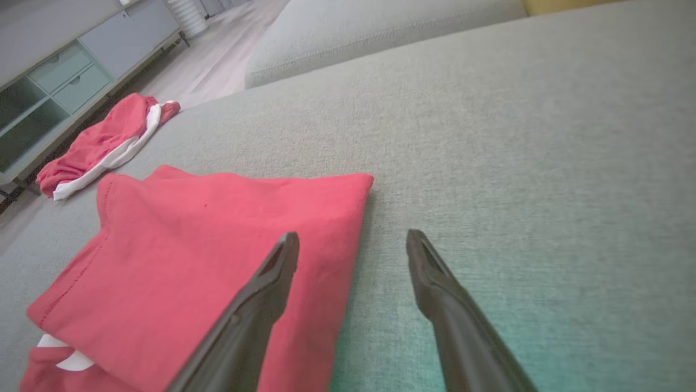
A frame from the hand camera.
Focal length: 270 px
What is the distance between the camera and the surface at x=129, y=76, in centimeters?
205.3

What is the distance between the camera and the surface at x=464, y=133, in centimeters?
17.9

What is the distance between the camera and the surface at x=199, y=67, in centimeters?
199.7

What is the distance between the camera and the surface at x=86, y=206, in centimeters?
30.9

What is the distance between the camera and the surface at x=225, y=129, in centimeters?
30.5

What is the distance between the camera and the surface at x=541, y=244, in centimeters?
12.6

